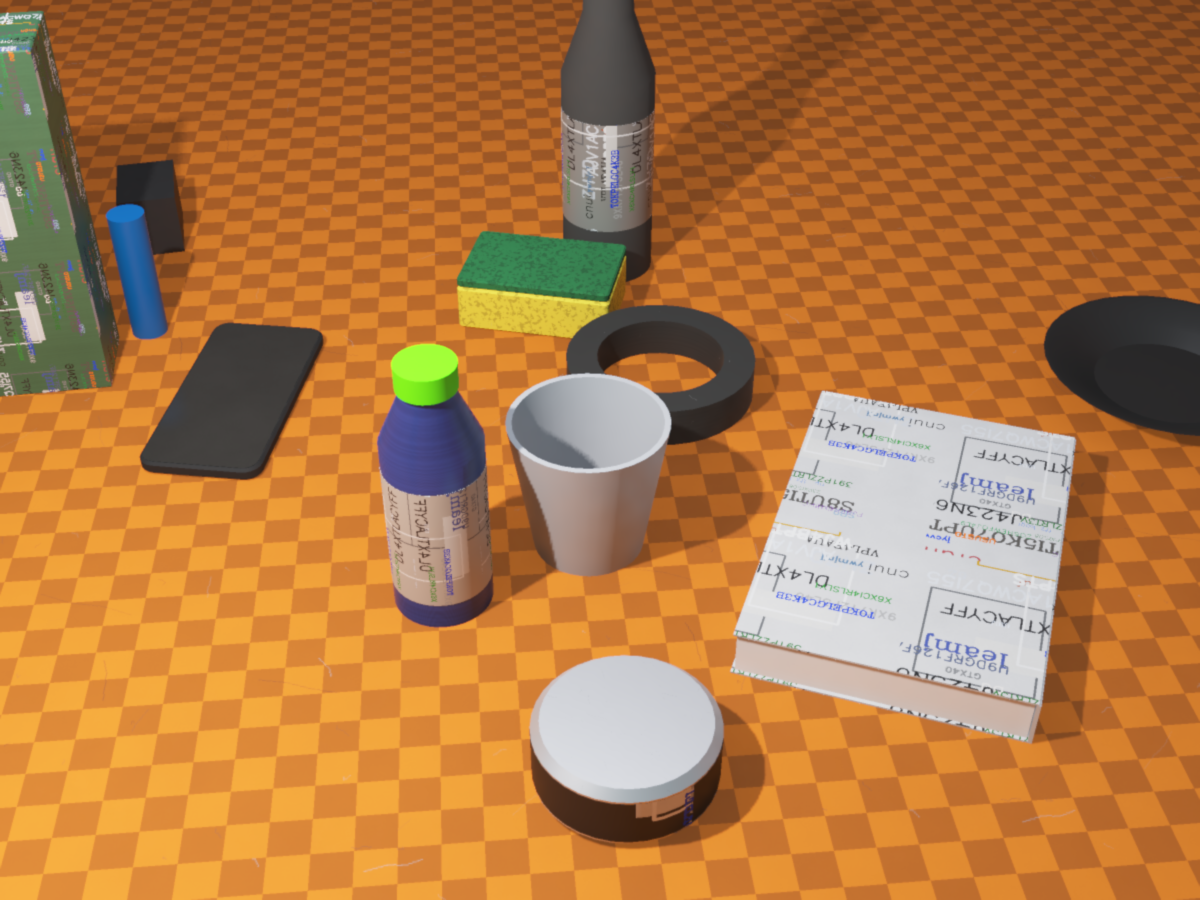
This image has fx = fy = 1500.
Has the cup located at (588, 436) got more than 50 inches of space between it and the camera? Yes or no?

no

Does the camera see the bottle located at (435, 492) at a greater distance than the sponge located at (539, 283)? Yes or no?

no

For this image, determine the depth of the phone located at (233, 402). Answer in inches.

Approximately 34.9 inches.

